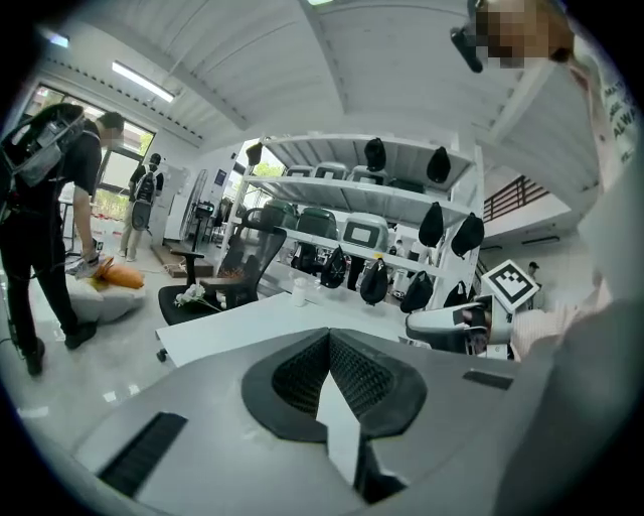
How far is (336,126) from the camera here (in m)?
1.680

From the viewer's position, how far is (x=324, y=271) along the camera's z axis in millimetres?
918

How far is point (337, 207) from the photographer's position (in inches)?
62.27

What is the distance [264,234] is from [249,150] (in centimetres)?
90.3

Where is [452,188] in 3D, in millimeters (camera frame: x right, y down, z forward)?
(1300, -690, 1205)

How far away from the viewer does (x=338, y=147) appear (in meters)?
1.165

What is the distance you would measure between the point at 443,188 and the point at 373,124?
1174mm

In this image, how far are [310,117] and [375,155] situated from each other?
1.709 metres

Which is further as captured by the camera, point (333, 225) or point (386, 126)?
point (386, 126)

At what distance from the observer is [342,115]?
1586mm

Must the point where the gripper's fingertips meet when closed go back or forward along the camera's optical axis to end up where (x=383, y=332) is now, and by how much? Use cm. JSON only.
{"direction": "forward", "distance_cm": 55.4}

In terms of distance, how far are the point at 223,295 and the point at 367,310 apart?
95.8cm

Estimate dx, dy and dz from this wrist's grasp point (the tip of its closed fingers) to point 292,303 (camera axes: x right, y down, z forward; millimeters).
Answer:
(-165, 176, 601)

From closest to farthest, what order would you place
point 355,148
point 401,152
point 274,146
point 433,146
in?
point 433,146
point 401,152
point 355,148
point 274,146

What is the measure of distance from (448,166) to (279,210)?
1.283 meters

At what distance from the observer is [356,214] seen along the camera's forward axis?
103.2 centimetres

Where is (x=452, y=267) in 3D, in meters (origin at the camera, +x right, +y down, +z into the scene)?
(1.061, 0.091, 1.046)

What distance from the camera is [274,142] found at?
1247mm

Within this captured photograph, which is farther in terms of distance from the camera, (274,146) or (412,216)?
(274,146)

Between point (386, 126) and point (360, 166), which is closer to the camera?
point (360, 166)

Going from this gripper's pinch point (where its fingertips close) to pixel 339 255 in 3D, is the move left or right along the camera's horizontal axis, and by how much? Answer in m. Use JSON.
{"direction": "right", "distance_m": 0.082}

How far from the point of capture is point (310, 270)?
195.7cm

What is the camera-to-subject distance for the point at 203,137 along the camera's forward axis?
100.57 inches

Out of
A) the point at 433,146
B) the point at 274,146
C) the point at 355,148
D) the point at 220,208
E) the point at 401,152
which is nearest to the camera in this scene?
the point at 433,146

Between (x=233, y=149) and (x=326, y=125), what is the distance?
3.690m

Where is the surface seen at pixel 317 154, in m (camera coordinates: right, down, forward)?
(-0.073, -1.028, 1.365)

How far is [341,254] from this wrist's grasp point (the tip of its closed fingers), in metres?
0.823
